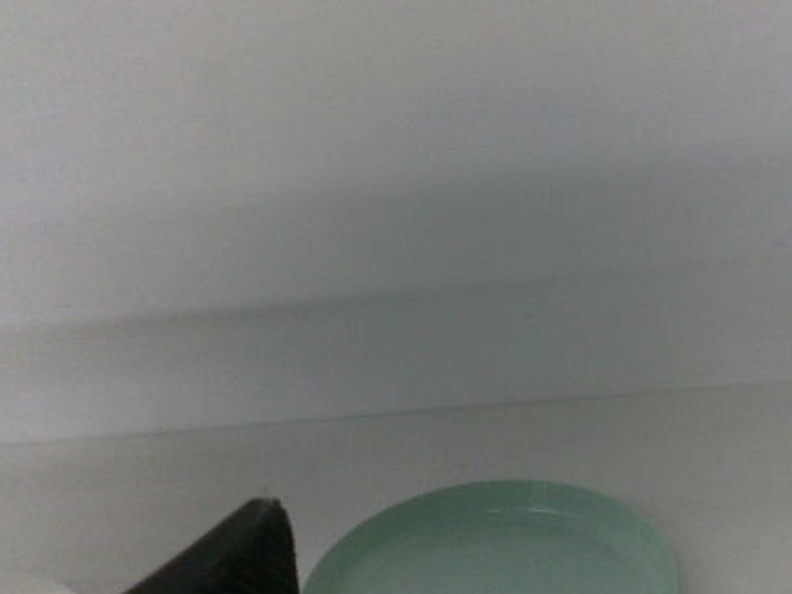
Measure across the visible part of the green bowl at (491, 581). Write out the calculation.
Physical size ≈ 19.3 cm
Opposite edges: (309, 577), (676, 577)
Size in the image = 676 - 309 = 367 px
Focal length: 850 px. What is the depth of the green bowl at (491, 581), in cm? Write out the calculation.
Distance = focal length × physical size / size in the image = 850 × 19.3 / 367 = 44.7 cm
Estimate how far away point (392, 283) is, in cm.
64.4
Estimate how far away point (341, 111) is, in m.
0.599
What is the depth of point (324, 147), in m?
0.608
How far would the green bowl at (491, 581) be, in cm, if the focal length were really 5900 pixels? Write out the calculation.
Distance = focal length × physical size / size in the image = 5900 × 19.3 / 367 = 310.3 cm
